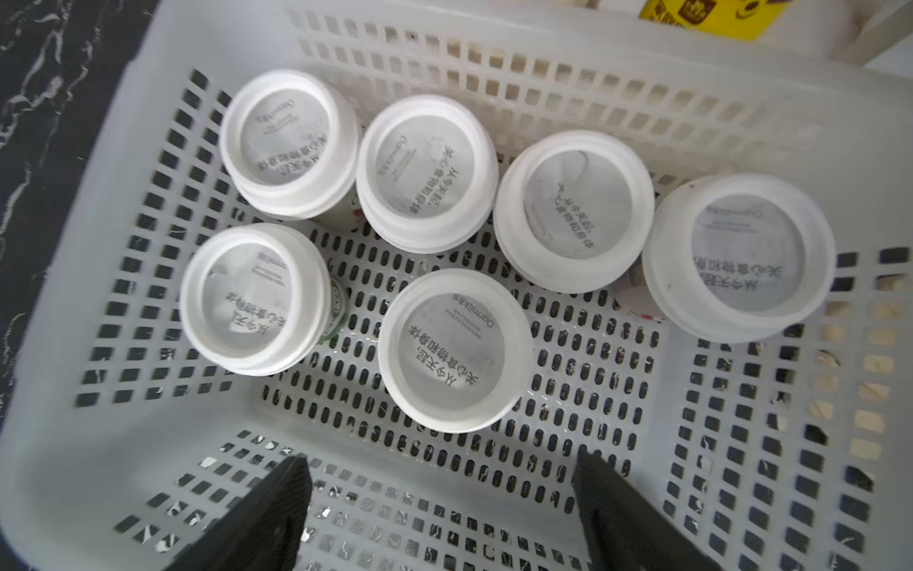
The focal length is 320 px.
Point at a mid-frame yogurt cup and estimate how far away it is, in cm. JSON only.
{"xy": [457, 351], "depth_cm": 15.1}
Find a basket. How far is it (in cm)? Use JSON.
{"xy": [89, 445], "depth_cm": 15.2}
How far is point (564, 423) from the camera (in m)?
0.210
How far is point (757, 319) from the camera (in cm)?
13.2
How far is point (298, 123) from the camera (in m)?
0.168
